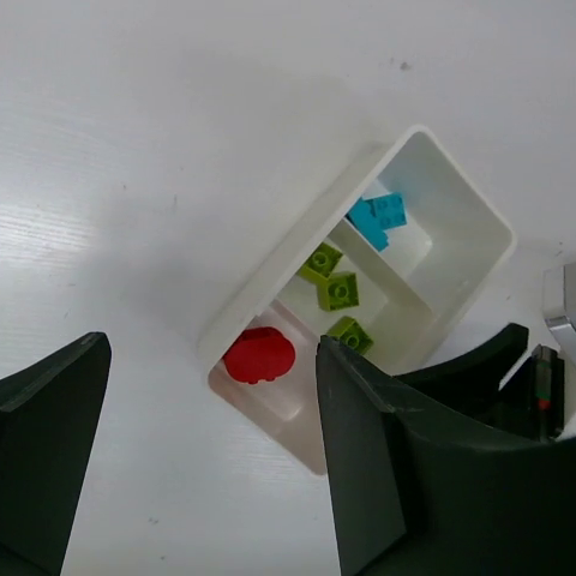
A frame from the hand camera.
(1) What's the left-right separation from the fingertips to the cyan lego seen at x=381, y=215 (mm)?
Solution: 150 mm to the right.
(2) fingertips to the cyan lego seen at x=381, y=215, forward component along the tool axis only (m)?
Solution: 0.254 m.
